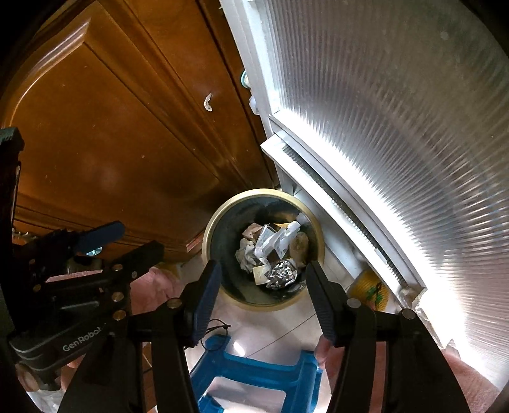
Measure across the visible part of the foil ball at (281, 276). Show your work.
True size ≈ 8.1 cm
Edge pixels: (267, 288), (294, 265)
Size in pixels = sqrt((294 - 267)^2 + (288 - 265)^2) = 35 px
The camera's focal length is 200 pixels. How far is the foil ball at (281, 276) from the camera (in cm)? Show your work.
Depth = focal length * true size / size in pixels = 200 * 8.1 / 35 = 46.3 cm
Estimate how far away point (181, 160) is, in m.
0.249
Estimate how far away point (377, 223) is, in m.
0.121
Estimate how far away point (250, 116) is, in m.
0.255
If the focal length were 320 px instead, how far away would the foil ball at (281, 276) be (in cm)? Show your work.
Depth = focal length * true size / size in pixels = 320 * 8.1 / 35 = 74.1 cm
